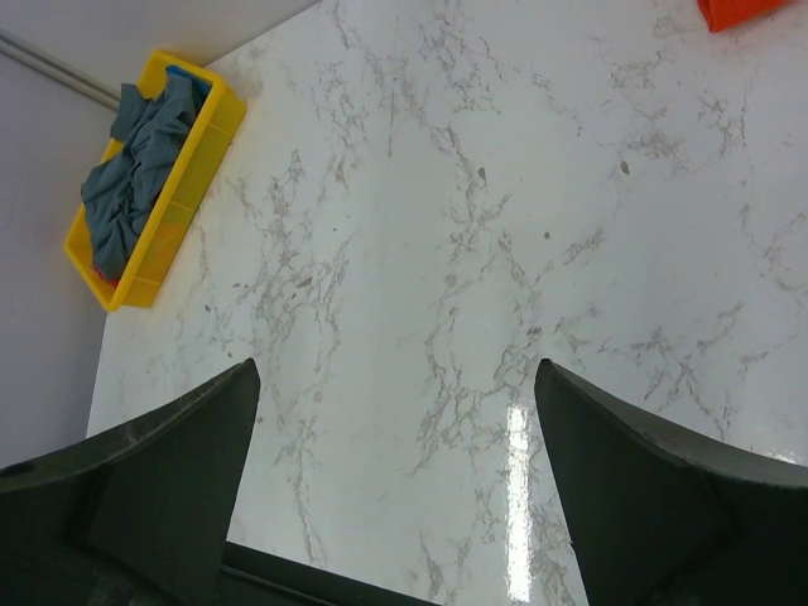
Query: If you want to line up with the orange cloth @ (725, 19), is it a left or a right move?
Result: Going by the photo, right.
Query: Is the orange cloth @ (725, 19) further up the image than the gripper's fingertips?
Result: Yes.
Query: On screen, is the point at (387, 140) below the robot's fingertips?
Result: No.
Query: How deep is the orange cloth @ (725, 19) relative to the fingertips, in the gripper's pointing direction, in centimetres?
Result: Looks like 30.7 cm.
